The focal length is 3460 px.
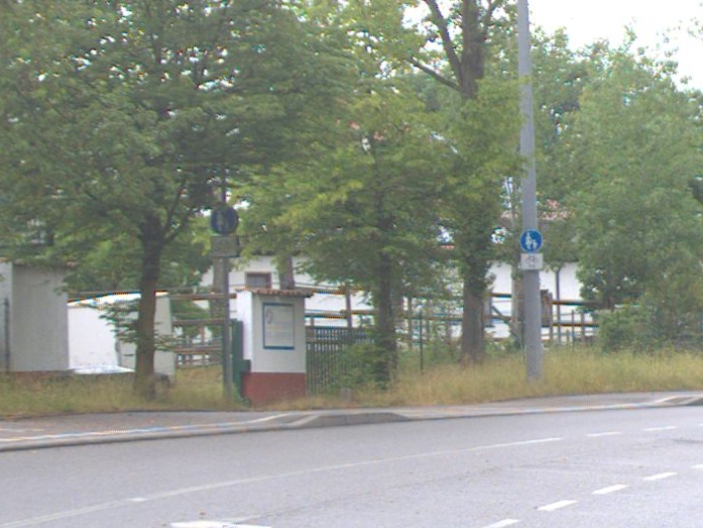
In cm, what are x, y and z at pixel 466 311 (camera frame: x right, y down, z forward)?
(237, 97, 7124)

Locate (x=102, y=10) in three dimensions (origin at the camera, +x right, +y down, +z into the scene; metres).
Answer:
(-3.03, -3.07, 42.39)

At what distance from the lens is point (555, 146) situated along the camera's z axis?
208ft

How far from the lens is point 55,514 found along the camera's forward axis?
78.4ft

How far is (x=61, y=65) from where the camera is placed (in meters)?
43.3

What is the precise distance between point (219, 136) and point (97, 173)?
7.39 meters

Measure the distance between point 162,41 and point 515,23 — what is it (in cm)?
2147

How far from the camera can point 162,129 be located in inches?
1687

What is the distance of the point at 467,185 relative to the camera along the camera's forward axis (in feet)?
195

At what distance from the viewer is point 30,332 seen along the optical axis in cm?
5035

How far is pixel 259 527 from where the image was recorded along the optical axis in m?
23.6

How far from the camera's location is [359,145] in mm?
58687

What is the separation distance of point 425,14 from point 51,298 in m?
11.8

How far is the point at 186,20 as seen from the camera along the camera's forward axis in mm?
45936

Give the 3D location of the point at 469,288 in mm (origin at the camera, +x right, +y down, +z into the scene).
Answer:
(2227, 458, 65485)
